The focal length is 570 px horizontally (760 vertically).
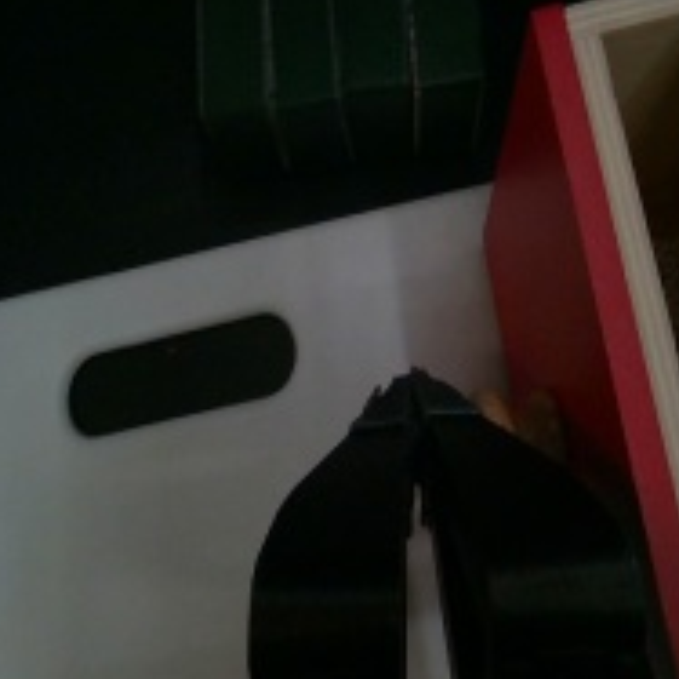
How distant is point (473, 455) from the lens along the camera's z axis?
0.318 ft

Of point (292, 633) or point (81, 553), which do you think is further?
point (81, 553)

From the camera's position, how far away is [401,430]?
4.29 inches

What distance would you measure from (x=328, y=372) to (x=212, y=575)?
2.49 inches

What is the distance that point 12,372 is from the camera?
0.714 ft

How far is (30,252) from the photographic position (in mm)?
228

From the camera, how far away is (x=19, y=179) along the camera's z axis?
23.6cm

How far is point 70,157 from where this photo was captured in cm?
23.5

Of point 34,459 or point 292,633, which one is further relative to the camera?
point 34,459

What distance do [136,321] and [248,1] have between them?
0.094m

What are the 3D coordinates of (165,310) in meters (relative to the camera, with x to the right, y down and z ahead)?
(-0.063, -0.008, 0.214)

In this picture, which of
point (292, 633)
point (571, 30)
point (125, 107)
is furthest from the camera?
point (125, 107)

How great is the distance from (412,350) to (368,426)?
3.53 inches

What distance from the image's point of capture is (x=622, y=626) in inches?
2.71

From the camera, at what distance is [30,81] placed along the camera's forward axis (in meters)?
0.246

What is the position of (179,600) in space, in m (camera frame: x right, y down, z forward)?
(-0.052, 0.064, 0.192)

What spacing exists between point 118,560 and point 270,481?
55 millimetres

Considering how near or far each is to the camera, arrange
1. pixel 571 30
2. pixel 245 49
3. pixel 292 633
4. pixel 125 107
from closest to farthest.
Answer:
1. pixel 292 633
2. pixel 571 30
3. pixel 245 49
4. pixel 125 107

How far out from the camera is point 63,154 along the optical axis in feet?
0.773

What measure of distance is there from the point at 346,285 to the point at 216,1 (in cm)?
8.4

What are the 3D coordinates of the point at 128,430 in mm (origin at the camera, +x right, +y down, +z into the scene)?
(-74, 24, 206)

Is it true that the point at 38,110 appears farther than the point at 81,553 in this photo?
Yes

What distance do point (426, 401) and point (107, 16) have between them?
0.207 m
